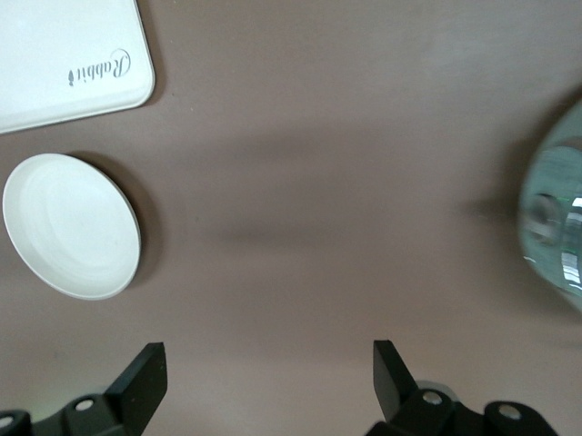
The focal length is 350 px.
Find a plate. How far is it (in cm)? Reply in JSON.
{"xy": [69, 220], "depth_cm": 47.1}
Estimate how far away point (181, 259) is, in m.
0.456
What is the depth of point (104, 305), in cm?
51.3
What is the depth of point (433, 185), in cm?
36.0
